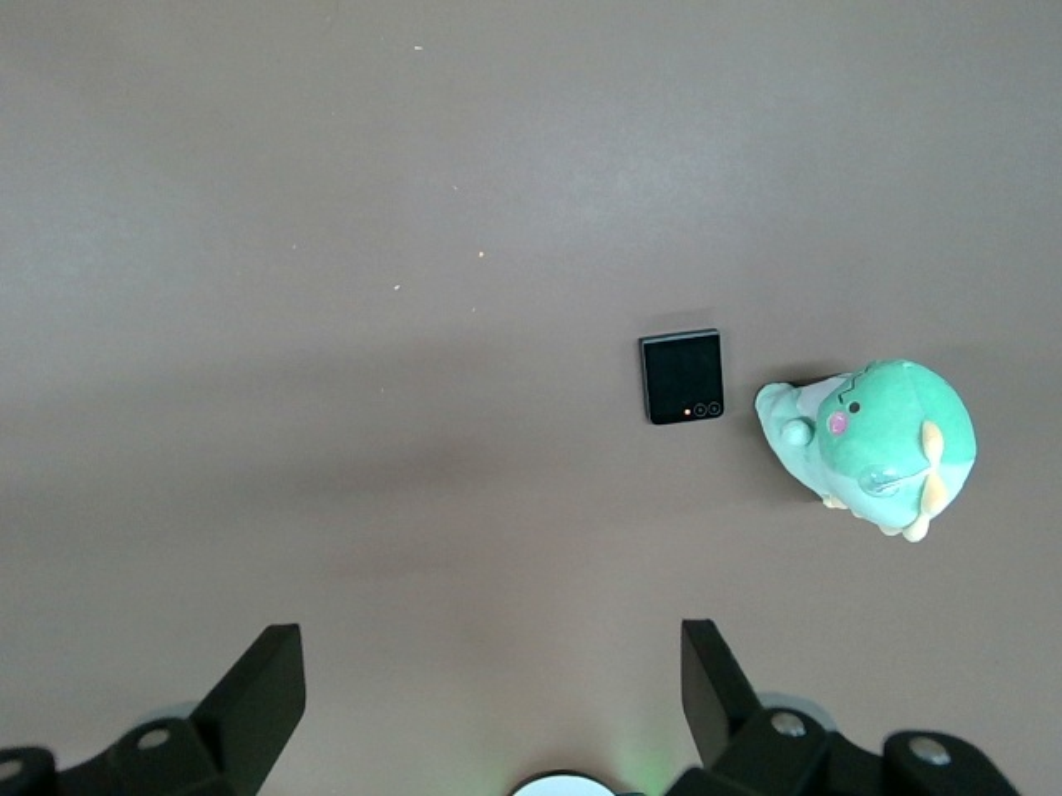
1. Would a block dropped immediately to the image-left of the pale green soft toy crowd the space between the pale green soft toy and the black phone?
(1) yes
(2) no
(1)
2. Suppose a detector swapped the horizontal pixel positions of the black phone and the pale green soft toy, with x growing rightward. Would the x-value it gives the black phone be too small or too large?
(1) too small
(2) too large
(2)
